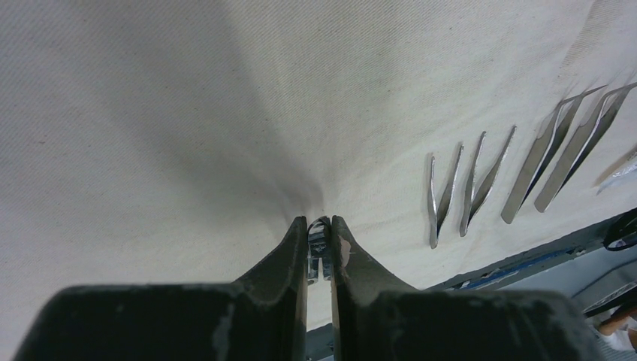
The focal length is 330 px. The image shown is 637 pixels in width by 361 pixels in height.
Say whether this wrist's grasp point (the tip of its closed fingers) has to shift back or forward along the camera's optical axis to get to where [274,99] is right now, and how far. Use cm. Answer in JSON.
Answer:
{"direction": "back", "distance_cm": 4.5}

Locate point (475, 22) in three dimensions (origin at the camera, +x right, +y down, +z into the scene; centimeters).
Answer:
(5.0, -5.3, 10.6)

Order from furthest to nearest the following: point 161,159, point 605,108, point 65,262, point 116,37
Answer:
point 605,108
point 65,262
point 161,159
point 116,37

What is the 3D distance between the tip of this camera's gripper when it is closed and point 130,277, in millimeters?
93

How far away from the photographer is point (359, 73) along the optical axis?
107 mm

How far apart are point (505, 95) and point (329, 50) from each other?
87 mm

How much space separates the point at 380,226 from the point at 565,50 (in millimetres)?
119

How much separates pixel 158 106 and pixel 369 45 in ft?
0.216

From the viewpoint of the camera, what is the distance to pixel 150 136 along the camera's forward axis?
0.100 meters

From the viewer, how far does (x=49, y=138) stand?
9.0 centimetres

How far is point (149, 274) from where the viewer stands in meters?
0.154

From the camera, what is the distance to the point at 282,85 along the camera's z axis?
0.334ft

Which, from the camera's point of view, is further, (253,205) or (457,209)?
(457,209)

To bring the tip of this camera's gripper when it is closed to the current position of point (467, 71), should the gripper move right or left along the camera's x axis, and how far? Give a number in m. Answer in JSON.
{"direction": "right", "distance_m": 0.056}

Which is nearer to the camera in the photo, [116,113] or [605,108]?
[116,113]

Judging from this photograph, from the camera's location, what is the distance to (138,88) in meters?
0.088

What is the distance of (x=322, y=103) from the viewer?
4.41 inches

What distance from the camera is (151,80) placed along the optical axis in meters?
0.088

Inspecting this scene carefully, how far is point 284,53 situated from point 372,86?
34mm

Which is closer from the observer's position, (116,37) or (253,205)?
(116,37)

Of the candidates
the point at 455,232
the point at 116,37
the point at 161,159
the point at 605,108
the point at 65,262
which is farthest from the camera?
the point at 455,232

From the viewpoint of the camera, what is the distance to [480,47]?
0.377 ft

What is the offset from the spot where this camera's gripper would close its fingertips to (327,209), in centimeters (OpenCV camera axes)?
(0.4, -0.5, 1.1)

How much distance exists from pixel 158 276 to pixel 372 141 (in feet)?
0.397

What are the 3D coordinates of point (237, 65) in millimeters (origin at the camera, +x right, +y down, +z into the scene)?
(-24, -33, 92)

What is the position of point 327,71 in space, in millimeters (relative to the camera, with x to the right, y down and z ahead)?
(1, -35, 103)

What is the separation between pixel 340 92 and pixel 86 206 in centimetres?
9.7
